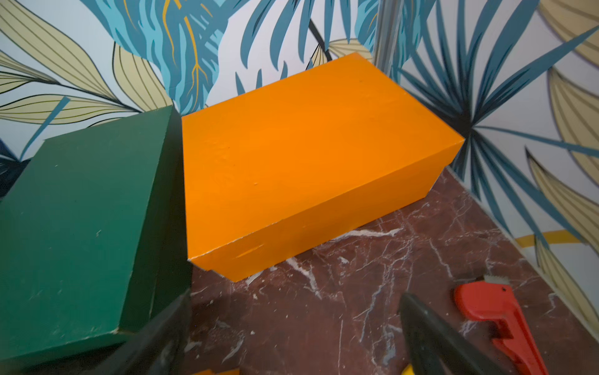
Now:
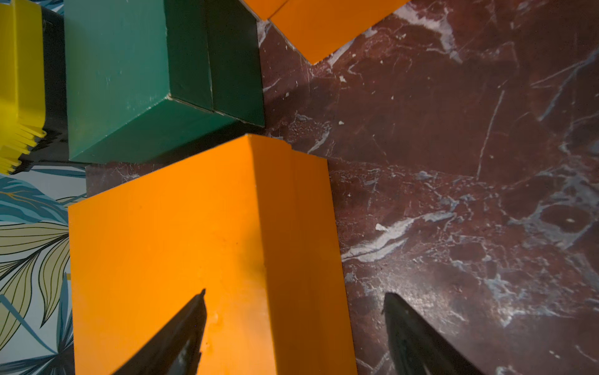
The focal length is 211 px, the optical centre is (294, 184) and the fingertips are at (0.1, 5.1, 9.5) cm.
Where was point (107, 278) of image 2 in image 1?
out of view
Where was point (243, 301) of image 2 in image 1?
out of view
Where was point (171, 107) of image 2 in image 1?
[109, 337]
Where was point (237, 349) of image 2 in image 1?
out of view
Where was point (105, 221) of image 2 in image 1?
out of view
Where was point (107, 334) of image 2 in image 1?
out of view
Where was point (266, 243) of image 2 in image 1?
out of view
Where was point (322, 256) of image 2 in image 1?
out of view
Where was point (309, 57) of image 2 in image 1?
[231, 278]
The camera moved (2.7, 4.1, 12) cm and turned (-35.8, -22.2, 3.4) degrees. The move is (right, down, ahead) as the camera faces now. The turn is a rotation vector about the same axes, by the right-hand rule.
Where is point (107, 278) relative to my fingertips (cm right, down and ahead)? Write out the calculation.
Same point in image 1: out of view, so can't triangulate
Depth: about 22.0 cm
Right of the camera: about -19.6 cm
Down from the camera: about 9.2 cm
Offset = (right, down, depth) - fingertips = (-19.6, 9.2, 22.0) - (0.1, 5.1, 9.5) = (-19.7, 4.1, 12.5) cm
Between the fingers? no
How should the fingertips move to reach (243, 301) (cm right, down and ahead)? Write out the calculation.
Same point in image 1: out of view, so can't triangulate
Depth: about 12.6 cm
Right of the camera: about -3.0 cm
Down from the camera: about 6.5 cm
Offset = (right, down, depth) - fingertips = (-3.0, 6.5, 12.6) - (0.1, 5.1, 9.5) = (-3.1, 1.4, 3.1) cm
Between the fingers? no
